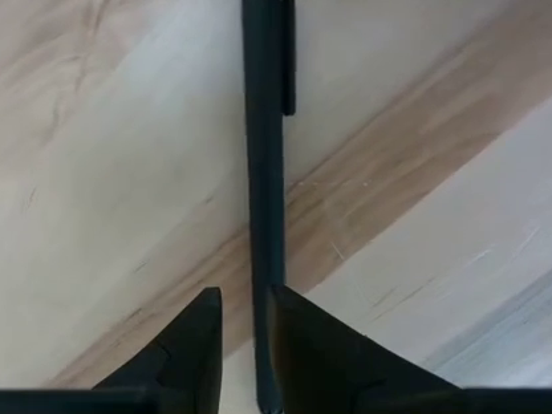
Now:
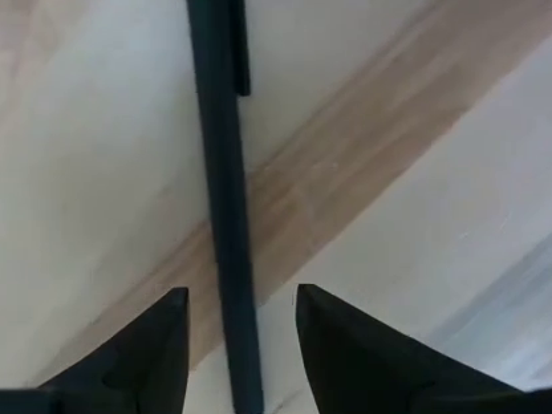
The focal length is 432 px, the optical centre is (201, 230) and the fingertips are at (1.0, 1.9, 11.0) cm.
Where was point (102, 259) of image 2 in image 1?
[146, 257]
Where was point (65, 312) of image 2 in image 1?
[107, 304]
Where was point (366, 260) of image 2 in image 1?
[388, 273]
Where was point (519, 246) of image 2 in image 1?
[534, 267]
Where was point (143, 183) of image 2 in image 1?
[189, 190]
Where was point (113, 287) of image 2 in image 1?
[153, 283]
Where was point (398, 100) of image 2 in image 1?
[430, 125]
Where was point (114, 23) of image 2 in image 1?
[174, 41]
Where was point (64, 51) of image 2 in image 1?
[126, 65]
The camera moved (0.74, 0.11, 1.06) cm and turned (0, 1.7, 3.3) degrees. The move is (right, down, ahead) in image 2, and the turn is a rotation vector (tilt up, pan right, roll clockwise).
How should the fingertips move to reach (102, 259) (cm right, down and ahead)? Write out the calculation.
Match in image 1: (146, 257)
Lens distortion: small
With the camera's turn undone = (146, 257) rotated by (0, -1.7, -3.3) degrees = (135, 261)
Shift in x = 135 - 102 = 33 px
Pixels from centre = 135 - 201 = -66 px
Depth = (focal length · move right - pixels from centre · move ahead) / shift = (432 · 0.74 - (-66) · 1.06) / 33 = (319.68 - (-69.96)) / 33 = 389.64 / 33 = 11.8 cm
Right of the camera = (x - centre x) · depth / focal length = (102 - 201) · 11.8 / 432 = -2.7 cm
Down from the camera = (y - centre y) · depth / focal length = (259 - 230) · 11.8 / 432 = 0.8 cm
From the fingertips = (right, down, depth) - fingertips = (-2.7, 0.8, 11.8) - (1.0, 1.9, 11.0) = (-3.7, -1.1, 0.8) cm
Would closing now pinch that exact spot? maybe
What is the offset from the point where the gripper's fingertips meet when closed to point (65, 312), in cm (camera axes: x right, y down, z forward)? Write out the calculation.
Match in image 1: (107, 304)
Lens distortion: small
With the camera's turn undone = (107, 304) rotated by (0, -1.7, -3.3) degrees = (98, 310)
Shift in x = 98 - 65 = 33 px
Pixels from centre = 98 - 201 = -103 px
Depth = (focal length · move right - pixels from centre · move ahead) / shift = (432 · 0.74 - (-103) · 1.06) / 33 = (319.68 - (-109.18)) / 33 = 428.86 / 33 = 13.0 cm
Right of the camera = (x - centre x) · depth / focal length = (65 - 201) · 13.0 / 432 = -4.1 cm
Down from the camera = (y - centre y) · depth / focal length = (312 - 230) · 13.0 / 432 = 2.5 cm
From the fingertips = (right, down, depth) - fingertips = (-4.1, 2.5, 13.0) - (1.0, 1.9, 11.0) = (-5.1, 0.6, 2.0) cm
Would closing now pinch that exact spot? no
